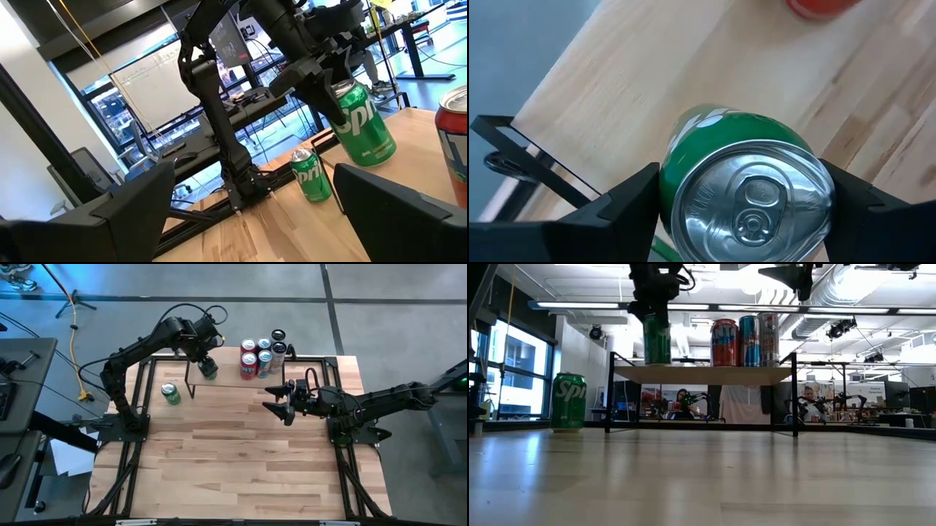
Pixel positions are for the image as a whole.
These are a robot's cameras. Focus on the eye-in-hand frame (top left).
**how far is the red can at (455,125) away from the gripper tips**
17.0 cm

